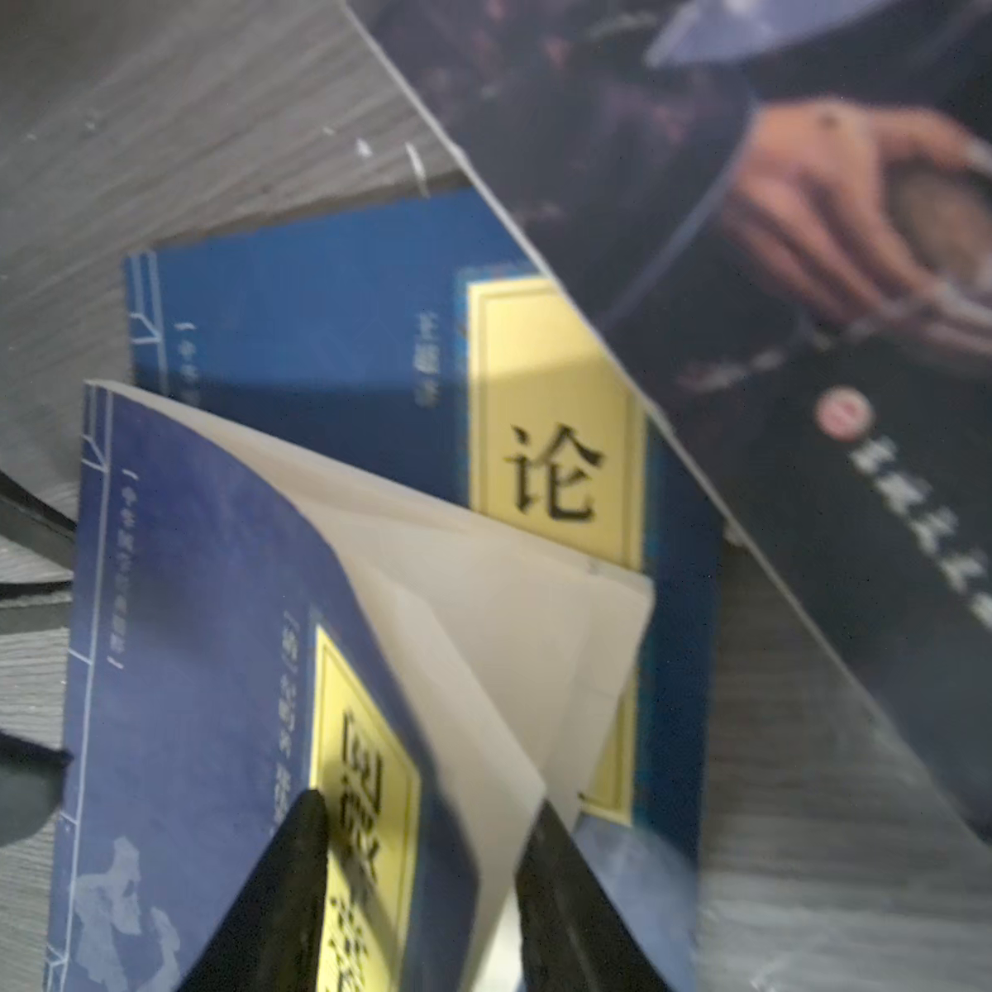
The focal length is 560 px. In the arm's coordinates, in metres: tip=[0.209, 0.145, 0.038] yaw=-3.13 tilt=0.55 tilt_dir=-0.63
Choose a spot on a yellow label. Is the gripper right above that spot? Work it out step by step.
Yellow label: pixel (361, 766)
Spot straight below the gripper: (431, 817)
Error right in the picture ≈ -0.009 m
Error up in the picture ≈ 0.010 m
Picture right, in the arm's axes = (cos(yaw), sin(yaw)) = (cos(-3.13), sin(-3.13)) = (-1.000, -0.012)
Picture up, in the arm's axes = (-sin(yaw), cos(yaw)) = (0.012, -1.000)
Move = error right × picture right + error up × picture up = -0.009 × (-1.000, -0.012) + 0.010 × (0.012, -1.000) = (0.009, -0.010) m
Goal = tip + move = (0.209, 0.145) + (0.009, -0.010) = (0.218, 0.135) m
Distance to move = √(0.009² + (-0.010)²) = 0.013 m
Lined up (within 0.02 m)? 0.013 < 0.02, so yes
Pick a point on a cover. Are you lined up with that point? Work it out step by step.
Cover: pixel (890, 225)
Spot straight below the gripper: (431, 817)
Error right in the picture ≈ 0.056 m
Error up in the picture ≈ 0.084 m
Picture right, in the arm's axes = (cos(yaw), sin(yaw)) = (cos(-3.13), sin(-3.13)) = (-1.000, -0.012)
Picture up, in the arm's axes = (-sin(yaw), cos(yaw)) = (0.012, -1.000)
Move = error right × picture right + error up × picture up = 0.056 × (-1.000, -0.012) + 0.084 × (0.012, -1.000) = (-0.055, -0.085) m
Goal = tip + move = (0.209, 0.145) + (-0.055, -0.085) = (0.154, 0.060) m
Distance to move = √((-0.055)² + (-0.085)²) = 0.101 m
Lined up (within 0.02 m)? 0.101 ≥ 0.02, so no
